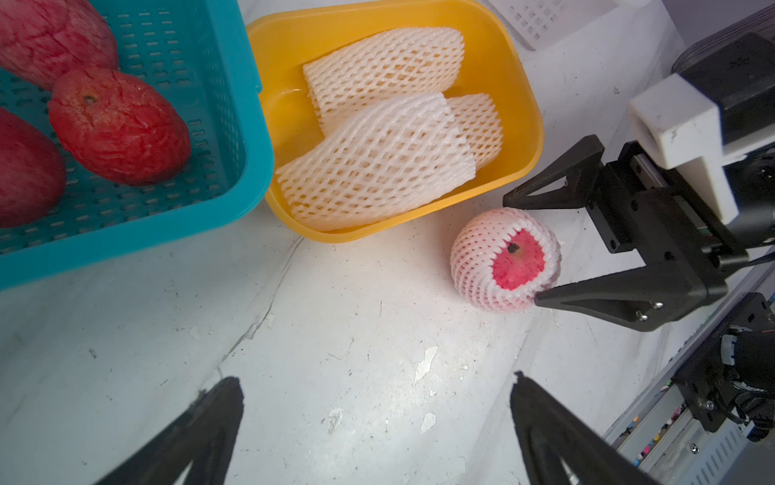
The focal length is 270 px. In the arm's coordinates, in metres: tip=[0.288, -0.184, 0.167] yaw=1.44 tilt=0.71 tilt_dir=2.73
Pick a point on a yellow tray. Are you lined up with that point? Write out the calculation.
Yellow tray: pixel (292, 37)
Where the gripper would land if lowered straight down: (341, 338)
Error right in the image ≈ -0.048 m
Error up in the image ≈ 0.215 m
Image right, in the arm's axes = (cos(yaw), sin(yaw)) = (cos(1.44), sin(1.44)) = (0.130, 0.991)
Image up, in the arm's axes = (-sin(yaw), cos(yaw)) = (-0.991, 0.130)
Move = error right × image right + error up × image up = -0.048 × (0.130, 0.991) + 0.215 × (-0.991, 0.130) = (-0.219, -0.020) m
Goal = tip + move = (0.288, -0.184) + (-0.219, -0.020) = (0.069, -0.204) m
Distance to move = √((-0.219)² + (-0.020)²) = 0.220 m
Lined up (within 0.02 m)? 0.220 ≥ 0.02, so no
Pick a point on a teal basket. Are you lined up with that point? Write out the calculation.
Teal basket: pixel (184, 46)
Where the gripper would land if lowered straight down: (341, 338)
Error right in the image ≈ -0.144 m
Error up in the image ≈ 0.235 m
Image right, in the arm's axes = (cos(yaw), sin(yaw)) = (cos(1.44), sin(1.44)) = (0.130, 0.991)
Image up, in the arm's axes = (-sin(yaw), cos(yaw)) = (-0.991, 0.130)
Move = error right × image right + error up × image up = -0.144 × (0.130, 0.991) + 0.235 × (-0.991, 0.130) = (-0.252, -0.112) m
Goal = tip + move = (0.288, -0.184) + (-0.252, -0.112) = (0.036, -0.296) m
Distance to move = √((-0.252)² + (-0.112)²) = 0.276 m
Lined up (within 0.02 m)? 0.276 ≥ 0.02, so no
